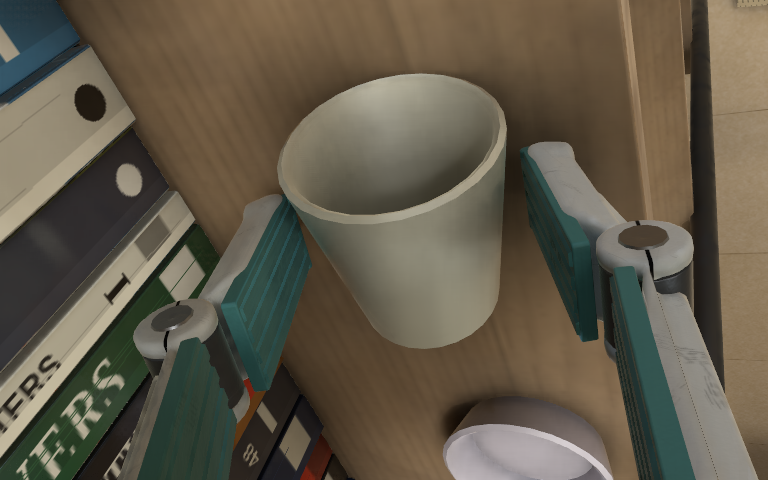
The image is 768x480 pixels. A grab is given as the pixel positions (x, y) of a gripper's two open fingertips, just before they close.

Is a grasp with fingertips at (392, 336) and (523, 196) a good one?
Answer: No

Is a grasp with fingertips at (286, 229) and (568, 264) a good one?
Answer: Yes

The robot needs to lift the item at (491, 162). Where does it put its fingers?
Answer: [[281, 217], [567, 237]]

